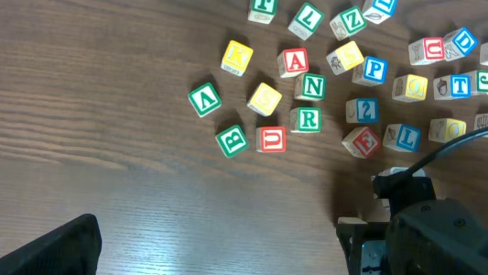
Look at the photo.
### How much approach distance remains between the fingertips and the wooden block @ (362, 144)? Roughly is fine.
The wooden block @ (362, 144): 10 in.

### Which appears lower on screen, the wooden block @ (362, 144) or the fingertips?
The fingertips are lower in the frame.

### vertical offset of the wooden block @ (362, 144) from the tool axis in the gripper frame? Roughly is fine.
Shift 4 in down.

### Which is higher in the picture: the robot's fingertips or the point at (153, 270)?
The robot's fingertips are higher in the picture.

